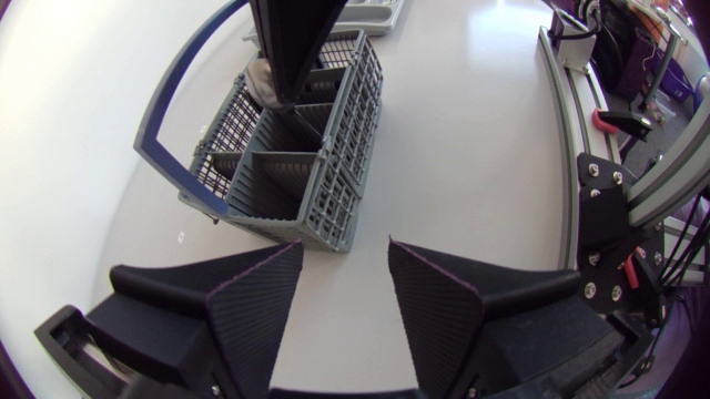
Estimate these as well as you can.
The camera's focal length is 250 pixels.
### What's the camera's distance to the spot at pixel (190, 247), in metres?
0.331 m.

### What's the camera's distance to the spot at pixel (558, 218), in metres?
0.195 m.

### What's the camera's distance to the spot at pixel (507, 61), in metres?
0.305 m.

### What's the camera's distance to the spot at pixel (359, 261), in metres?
0.251 m.

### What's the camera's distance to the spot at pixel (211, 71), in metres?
0.600 m.

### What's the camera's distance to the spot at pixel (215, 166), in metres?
0.244 m.

